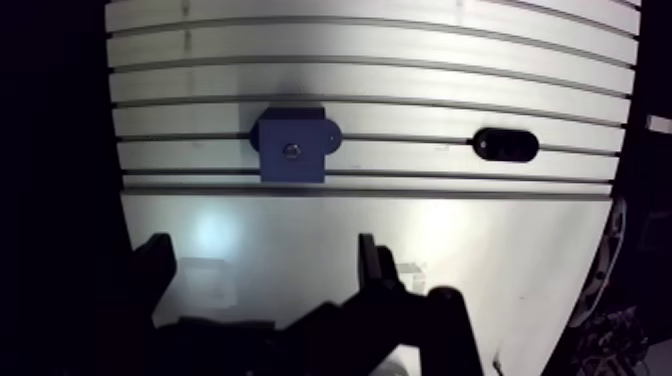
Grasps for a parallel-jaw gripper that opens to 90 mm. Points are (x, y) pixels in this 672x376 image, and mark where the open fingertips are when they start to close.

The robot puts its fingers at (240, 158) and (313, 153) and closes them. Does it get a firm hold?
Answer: No

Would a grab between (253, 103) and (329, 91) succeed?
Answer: No

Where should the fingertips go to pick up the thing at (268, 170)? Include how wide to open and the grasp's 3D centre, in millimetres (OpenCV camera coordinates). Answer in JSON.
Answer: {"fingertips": [[256, 143], [331, 144]], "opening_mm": 90, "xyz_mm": [-46, -66, 454]}

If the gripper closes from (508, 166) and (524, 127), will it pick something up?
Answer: Yes

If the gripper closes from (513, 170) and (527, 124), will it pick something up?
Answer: Yes

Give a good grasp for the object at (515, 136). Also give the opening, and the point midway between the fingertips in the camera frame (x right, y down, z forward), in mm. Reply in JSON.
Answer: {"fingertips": [[511, 174], [517, 117]], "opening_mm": 84, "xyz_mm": [256, -73, 491]}

